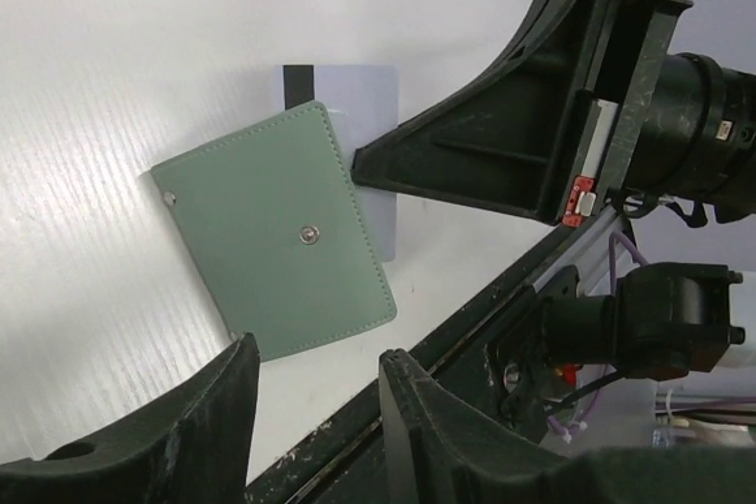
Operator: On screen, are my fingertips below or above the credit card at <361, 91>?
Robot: Below
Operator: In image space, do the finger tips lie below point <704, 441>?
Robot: No
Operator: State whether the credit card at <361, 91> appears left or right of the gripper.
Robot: Right
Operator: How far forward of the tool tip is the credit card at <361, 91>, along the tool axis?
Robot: About 4.7 inches
